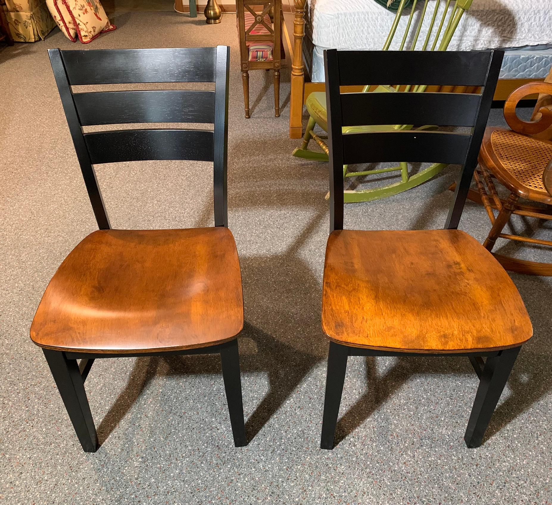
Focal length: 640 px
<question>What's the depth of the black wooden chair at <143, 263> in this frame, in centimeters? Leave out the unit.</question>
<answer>143.8</answer>
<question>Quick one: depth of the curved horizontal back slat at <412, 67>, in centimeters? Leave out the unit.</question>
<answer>142.3</answer>
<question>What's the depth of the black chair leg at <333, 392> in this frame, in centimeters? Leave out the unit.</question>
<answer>141.4</answer>
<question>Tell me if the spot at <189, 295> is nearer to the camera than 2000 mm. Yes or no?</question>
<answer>yes</answer>
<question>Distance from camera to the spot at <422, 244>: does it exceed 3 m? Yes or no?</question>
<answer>no</answer>
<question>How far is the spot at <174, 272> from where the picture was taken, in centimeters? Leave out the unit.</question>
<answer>141.5</answer>
